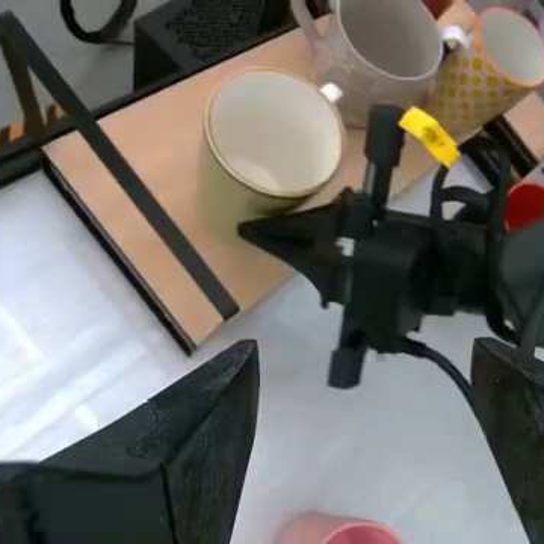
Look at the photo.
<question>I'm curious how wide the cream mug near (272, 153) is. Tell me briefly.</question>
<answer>roughly 91 millimetres</answer>
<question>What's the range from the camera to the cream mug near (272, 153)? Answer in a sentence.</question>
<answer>I'd estimate 329 millimetres.</answer>
